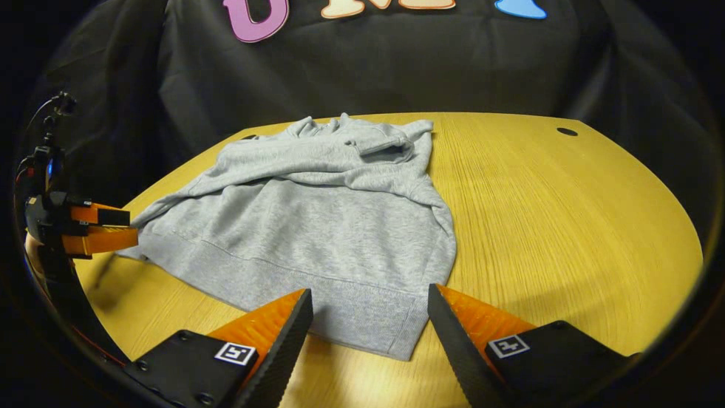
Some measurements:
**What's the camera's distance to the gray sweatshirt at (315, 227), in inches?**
10.1 in

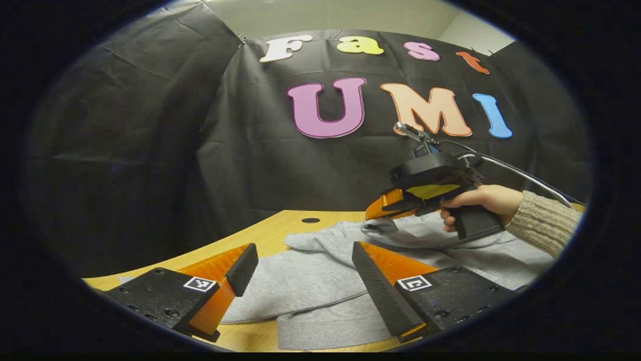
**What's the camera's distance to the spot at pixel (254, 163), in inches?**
31.5 in

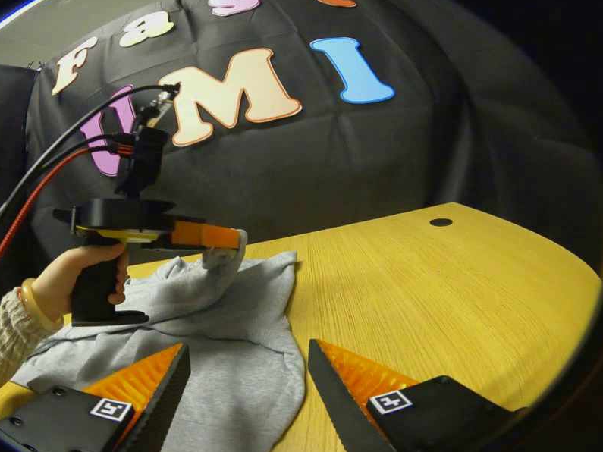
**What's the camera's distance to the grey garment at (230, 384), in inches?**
7.4 in

